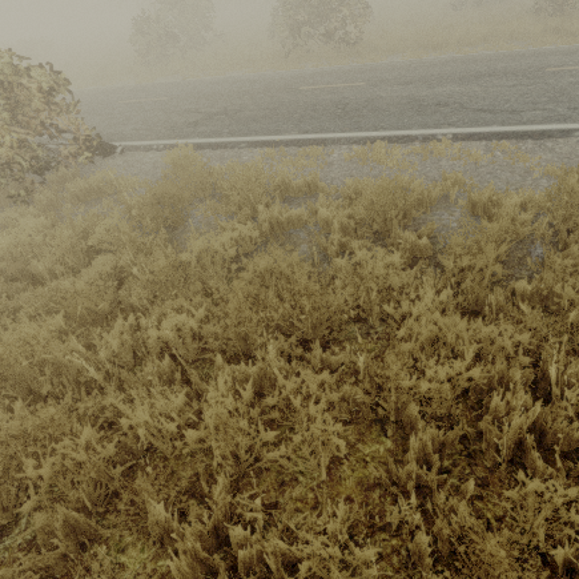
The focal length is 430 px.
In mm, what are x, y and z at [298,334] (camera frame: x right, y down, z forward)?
(88, 400, 3930)

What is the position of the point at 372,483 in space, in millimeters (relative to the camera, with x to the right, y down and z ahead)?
(560, 1299, 2970)

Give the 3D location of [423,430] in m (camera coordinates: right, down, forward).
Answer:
(0.91, 0.94, 2.92)

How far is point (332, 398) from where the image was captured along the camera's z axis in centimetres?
310

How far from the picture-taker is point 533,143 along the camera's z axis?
6.61 m

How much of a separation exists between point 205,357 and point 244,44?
22.2 meters

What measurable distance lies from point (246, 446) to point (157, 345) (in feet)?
5.19

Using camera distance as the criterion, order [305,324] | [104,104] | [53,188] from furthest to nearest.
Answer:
[104,104] > [53,188] > [305,324]

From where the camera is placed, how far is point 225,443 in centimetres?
314

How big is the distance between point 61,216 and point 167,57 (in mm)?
17398

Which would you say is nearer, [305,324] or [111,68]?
[305,324]

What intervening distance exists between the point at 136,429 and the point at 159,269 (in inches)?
69.9

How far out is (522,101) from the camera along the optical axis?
7.73 meters

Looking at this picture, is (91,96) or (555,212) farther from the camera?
(91,96)

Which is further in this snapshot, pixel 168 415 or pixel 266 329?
pixel 266 329

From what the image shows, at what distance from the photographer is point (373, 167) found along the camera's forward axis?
22.3 feet

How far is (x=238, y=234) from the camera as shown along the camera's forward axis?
5.11 metres

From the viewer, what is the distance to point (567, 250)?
13.4ft

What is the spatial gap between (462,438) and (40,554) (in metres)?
2.94

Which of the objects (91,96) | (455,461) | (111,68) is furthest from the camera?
(111,68)

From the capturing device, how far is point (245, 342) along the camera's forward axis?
13.3 feet

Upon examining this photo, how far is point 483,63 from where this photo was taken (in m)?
10.6
